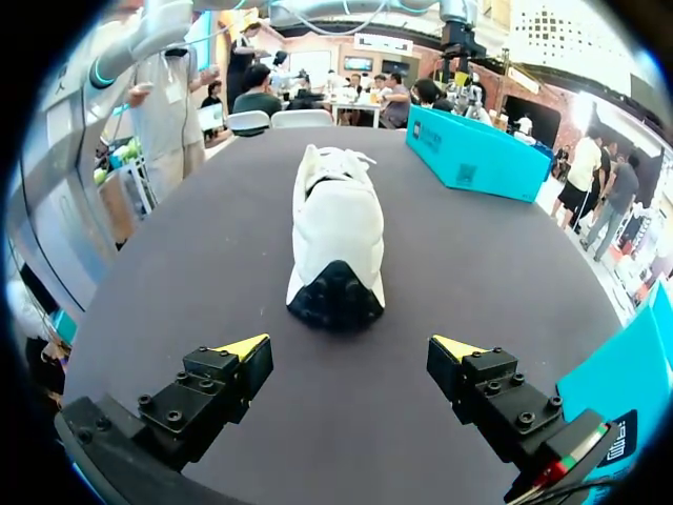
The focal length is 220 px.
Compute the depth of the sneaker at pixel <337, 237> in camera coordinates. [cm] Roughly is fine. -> Depth: 14 cm.
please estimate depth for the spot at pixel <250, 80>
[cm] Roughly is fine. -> The depth is 124 cm.
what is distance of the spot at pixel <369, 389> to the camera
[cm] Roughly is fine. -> Estimated at 15 cm.
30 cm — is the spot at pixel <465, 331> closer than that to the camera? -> yep
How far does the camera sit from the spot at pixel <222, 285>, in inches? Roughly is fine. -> Looks like 8 in.
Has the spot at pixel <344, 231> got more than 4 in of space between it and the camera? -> yep
